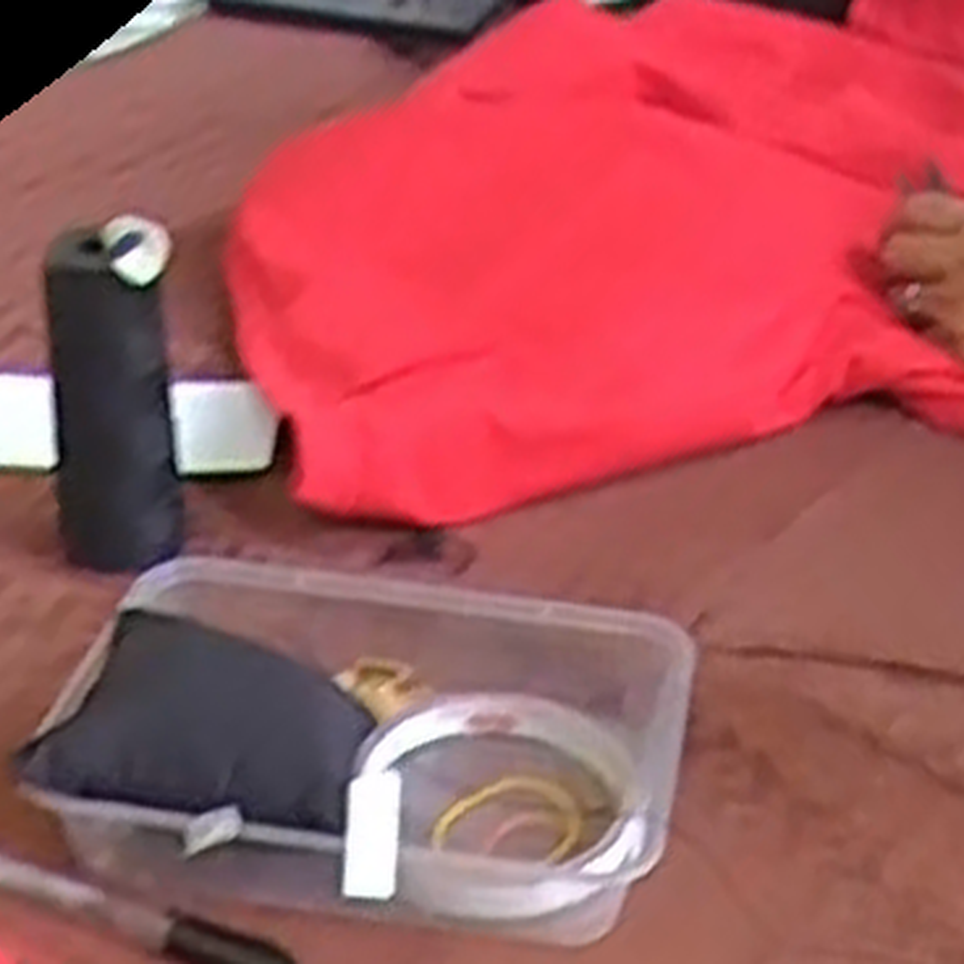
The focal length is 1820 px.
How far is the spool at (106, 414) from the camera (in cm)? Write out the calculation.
Edges: (106, 220), (122, 573)
Physical size ~ 11.6 cm
Size in the image = sqrt((122 - 106)**2 + (573 - 220)**2) = 353 px
Distance = focal length * physical size / size in the image = 1820 * 11.6 / 353 = 59.8 cm
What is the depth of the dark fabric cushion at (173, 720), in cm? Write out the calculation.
Edges: (16, 754), (343, 814)
Physical size ~ 9.2 cm
Size in the image = sqrt((343 - 16)**2 + (814 - 754)**2) = 332 px
Distance = focal length * physical size / size in the image = 1820 * 9.2 / 332 = 50.4 cm
